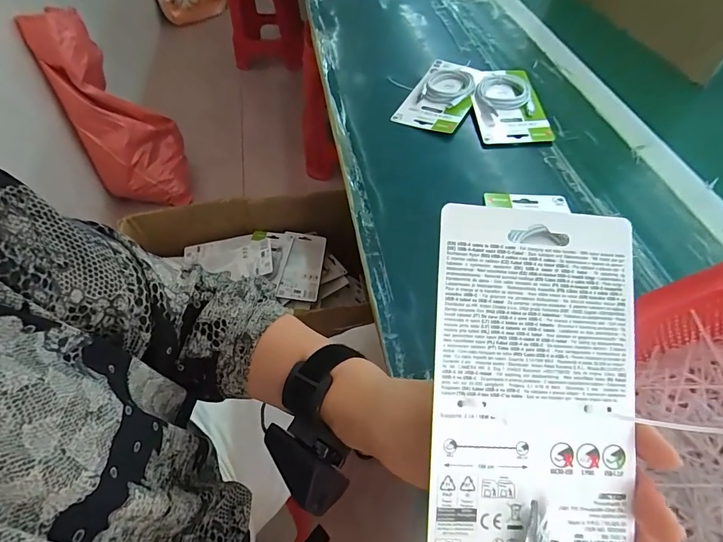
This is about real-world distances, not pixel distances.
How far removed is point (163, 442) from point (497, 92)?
623 mm

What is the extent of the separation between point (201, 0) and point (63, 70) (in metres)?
1.47

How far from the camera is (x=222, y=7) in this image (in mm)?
2295

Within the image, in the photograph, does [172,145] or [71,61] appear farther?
[172,145]

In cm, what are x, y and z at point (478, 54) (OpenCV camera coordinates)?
(21.9, -40.4, 73.5)

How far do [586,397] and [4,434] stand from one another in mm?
260

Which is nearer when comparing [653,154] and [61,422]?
[61,422]

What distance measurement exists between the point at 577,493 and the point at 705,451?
0.431 feet

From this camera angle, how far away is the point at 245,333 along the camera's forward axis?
0.30 meters

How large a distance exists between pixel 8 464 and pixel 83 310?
99mm

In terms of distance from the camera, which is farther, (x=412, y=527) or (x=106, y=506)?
(x=412, y=527)

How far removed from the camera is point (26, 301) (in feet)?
0.64

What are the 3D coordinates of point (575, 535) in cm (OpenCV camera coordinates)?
(10.2, 12.5, 18.7)

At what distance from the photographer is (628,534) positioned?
0.19 metres

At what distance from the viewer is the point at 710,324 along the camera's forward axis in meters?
0.28

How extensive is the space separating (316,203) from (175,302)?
2.026 ft

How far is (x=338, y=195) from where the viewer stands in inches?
33.49

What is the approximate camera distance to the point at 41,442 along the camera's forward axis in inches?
6.89

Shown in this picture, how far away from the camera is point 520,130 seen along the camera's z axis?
0.57 meters

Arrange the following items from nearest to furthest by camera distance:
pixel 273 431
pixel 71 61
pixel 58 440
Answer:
pixel 58 440 < pixel 273 431 < pixel 71 61

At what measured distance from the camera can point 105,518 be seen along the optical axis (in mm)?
200

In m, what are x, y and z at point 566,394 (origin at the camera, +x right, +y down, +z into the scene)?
(0.100, 0.060, 0.191)

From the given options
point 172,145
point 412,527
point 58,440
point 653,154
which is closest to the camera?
point 58,440
